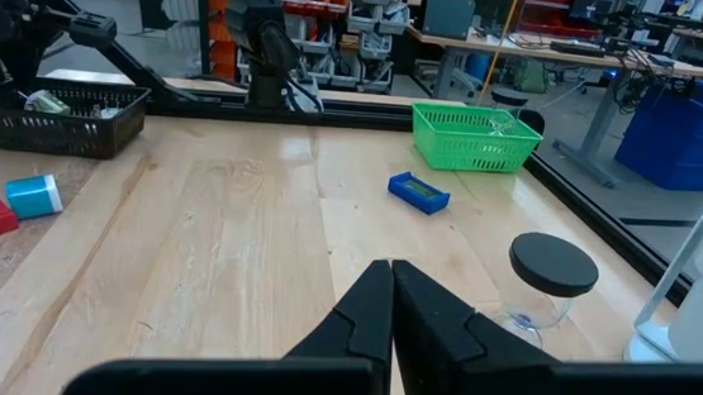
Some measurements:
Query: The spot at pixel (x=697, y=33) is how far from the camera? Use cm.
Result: About 358.6 centimeters.
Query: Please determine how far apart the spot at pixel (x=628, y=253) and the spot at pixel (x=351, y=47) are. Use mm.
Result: That's roughly 1983 millimeters.
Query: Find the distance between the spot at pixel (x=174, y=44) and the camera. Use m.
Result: The spot at pixel (x=174, y=44) sits about 2.441 meters away.
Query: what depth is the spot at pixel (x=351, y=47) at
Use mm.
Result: The camera is 2180 millimeters from the spot at pixel (x=351, y=47).
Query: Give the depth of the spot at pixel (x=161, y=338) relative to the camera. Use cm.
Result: Maybe 26.5 centimeters.
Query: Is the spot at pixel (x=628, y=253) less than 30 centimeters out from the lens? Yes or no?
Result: No
